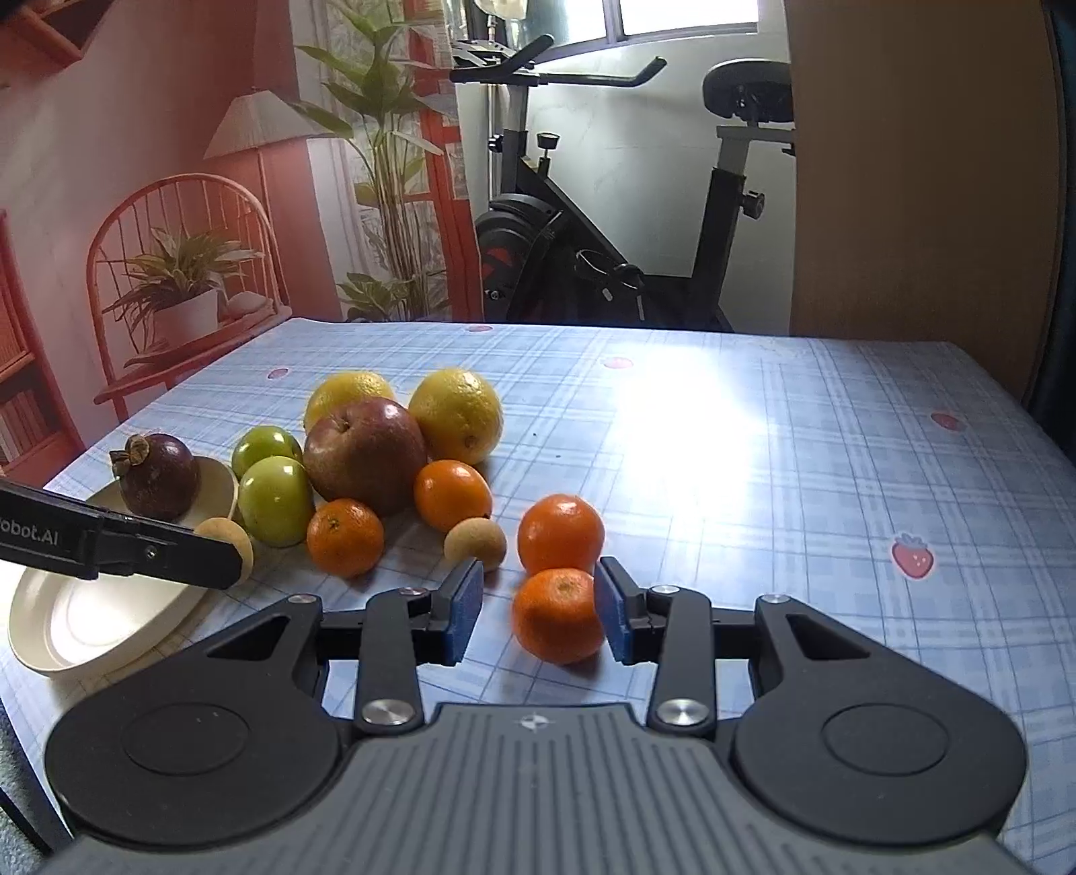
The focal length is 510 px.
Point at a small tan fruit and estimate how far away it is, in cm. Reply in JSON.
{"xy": [479, 539], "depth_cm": 21.7}
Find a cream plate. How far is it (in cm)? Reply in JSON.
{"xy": [118, 618], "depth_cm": 20.4}
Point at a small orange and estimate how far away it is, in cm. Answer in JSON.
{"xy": [345, 533], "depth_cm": 21.9}
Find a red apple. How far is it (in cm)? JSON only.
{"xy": [364, 451], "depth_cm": 23.8}
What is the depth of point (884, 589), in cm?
18.1
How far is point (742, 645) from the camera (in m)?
0.084
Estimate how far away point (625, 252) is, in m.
1.307
